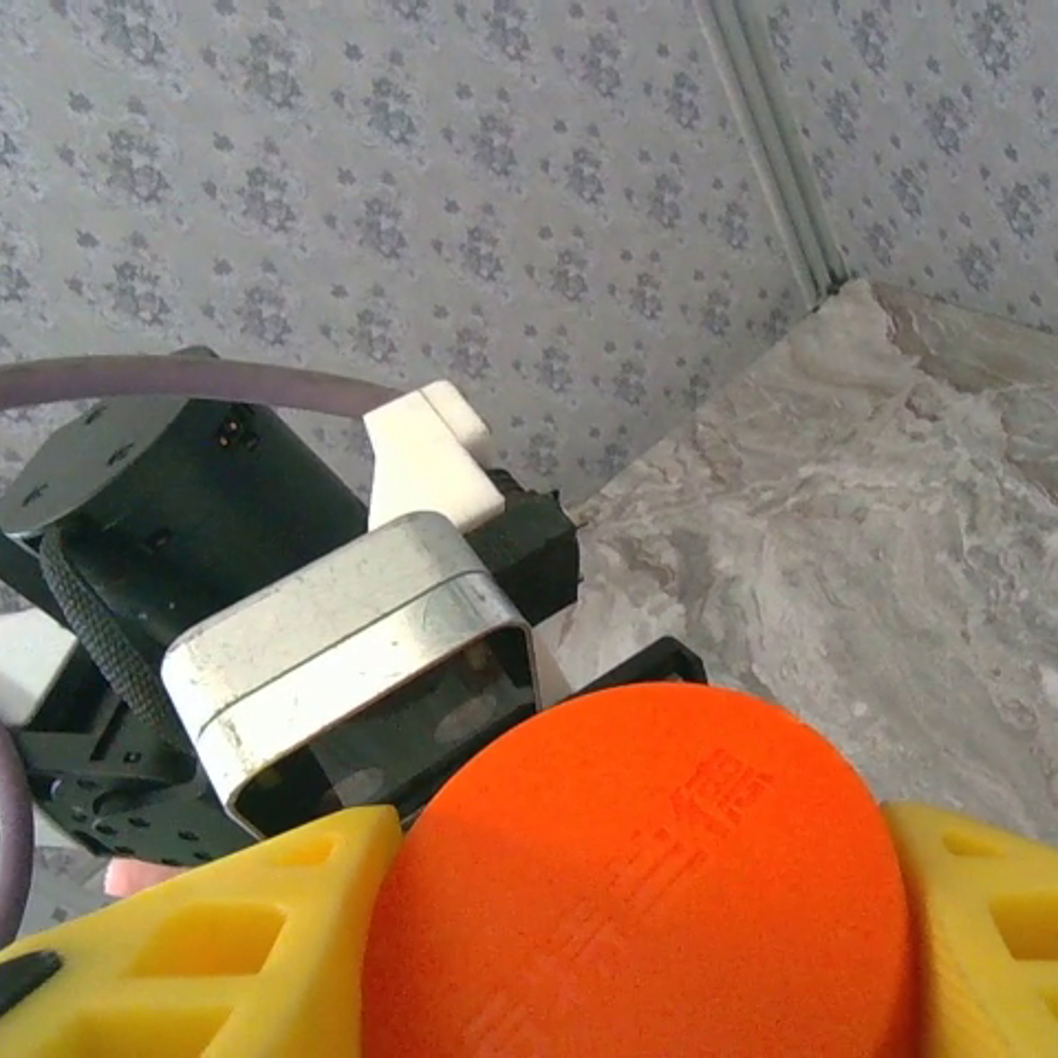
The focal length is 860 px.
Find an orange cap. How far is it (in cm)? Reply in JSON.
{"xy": [655, 871], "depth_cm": 7.7}
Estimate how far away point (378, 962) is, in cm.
7.4
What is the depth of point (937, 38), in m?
0.61
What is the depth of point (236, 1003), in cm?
6.2
